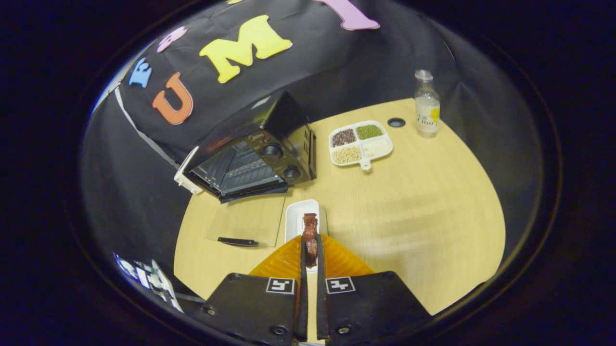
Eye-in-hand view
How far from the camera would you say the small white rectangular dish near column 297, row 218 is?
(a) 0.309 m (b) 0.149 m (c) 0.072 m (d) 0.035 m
a
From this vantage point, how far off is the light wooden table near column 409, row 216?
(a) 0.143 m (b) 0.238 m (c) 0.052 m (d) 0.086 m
b
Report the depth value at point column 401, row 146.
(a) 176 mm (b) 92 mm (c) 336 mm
c
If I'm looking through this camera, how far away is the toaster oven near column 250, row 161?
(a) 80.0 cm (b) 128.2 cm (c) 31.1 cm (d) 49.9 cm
d
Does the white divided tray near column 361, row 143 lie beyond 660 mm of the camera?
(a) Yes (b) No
b
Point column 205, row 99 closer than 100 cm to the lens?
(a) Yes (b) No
a
